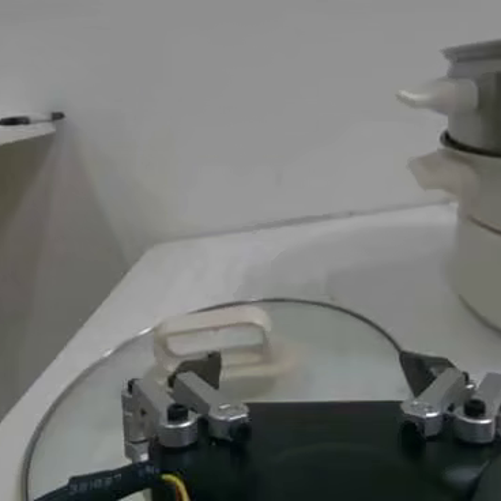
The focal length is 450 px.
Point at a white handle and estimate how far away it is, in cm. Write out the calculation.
Pixel: (445, 95)
Edge pixels: (398, 96), (477, 96)
Size in pixels = 477 - 398 = 79 px
Actual size: about 5.8 cm
Depth = focal length * actual size / size in pixels = 450 * 5.8 / 79 = 33.0 cm
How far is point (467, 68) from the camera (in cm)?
31.1
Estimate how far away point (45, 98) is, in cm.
64.5
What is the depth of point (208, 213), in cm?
70.3
